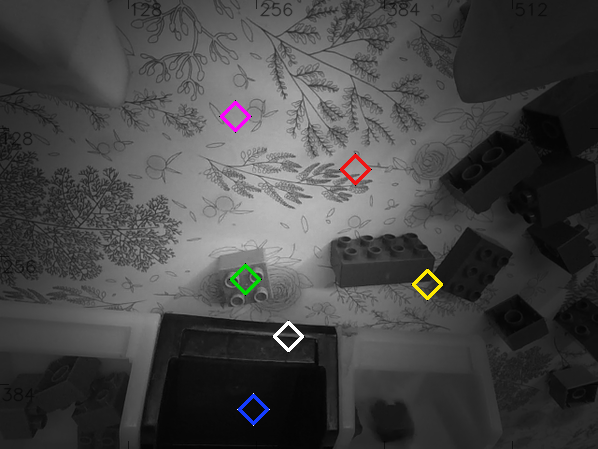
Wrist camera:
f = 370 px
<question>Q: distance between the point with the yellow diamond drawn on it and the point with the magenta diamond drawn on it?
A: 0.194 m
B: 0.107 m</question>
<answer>A</answer>
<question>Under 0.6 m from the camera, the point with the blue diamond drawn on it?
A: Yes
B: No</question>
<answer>A</answer>
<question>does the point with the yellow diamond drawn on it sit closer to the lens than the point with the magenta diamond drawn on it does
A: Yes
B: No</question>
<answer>B</answer>
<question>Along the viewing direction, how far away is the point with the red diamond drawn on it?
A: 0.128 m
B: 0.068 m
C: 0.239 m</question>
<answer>C</answer>
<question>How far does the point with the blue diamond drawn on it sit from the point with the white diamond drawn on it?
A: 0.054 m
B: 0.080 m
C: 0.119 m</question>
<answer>C</answer>
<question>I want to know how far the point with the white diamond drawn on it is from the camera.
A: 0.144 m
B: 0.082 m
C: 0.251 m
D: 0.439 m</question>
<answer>C</answer>
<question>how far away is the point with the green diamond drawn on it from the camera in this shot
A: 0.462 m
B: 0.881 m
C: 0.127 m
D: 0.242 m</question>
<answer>D</answer>
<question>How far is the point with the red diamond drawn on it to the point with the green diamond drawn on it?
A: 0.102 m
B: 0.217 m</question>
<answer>A</answer>
